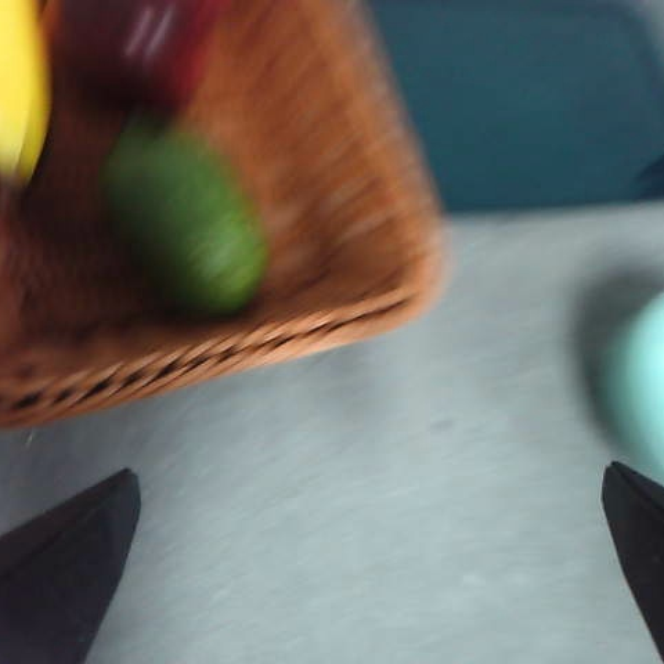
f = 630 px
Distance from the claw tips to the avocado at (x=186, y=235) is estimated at 139 millimetres.
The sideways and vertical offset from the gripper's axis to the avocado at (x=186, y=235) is 68 millimetres left and 25 millimetres up.
